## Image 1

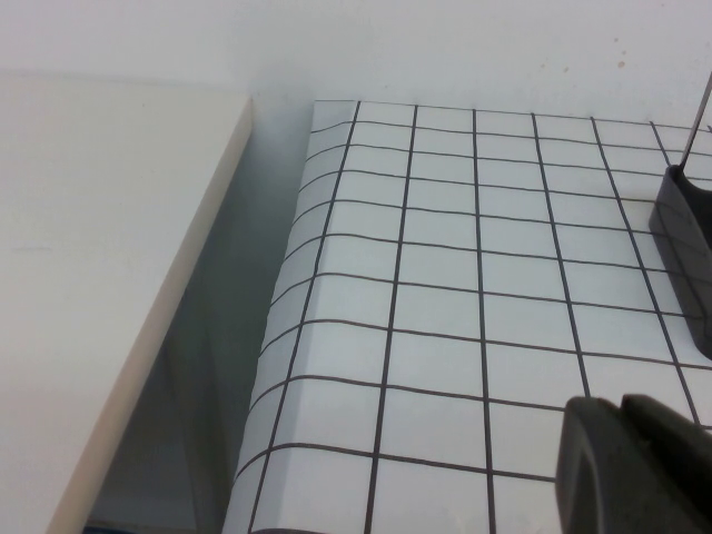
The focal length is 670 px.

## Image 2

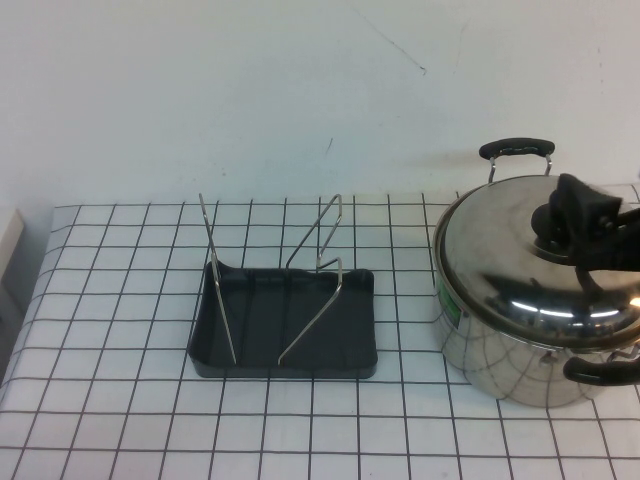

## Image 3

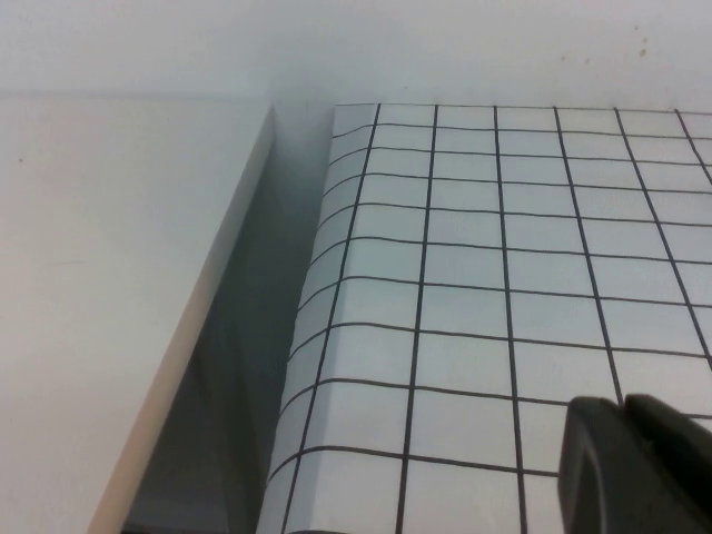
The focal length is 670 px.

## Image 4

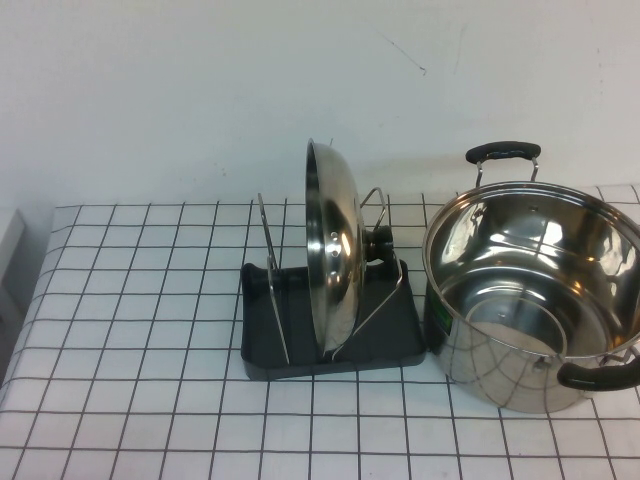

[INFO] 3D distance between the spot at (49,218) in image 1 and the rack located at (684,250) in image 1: 36.8 cm
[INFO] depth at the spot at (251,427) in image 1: 31.3 cm
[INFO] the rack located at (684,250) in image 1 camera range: 38.1 cm
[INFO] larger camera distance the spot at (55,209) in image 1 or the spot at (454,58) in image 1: The spot at (454,58) in image 1
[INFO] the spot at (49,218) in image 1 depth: 40.3 cm
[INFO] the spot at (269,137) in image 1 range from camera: 58.4 cm
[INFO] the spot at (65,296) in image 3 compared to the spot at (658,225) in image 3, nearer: The spot at (65,296) in image 3
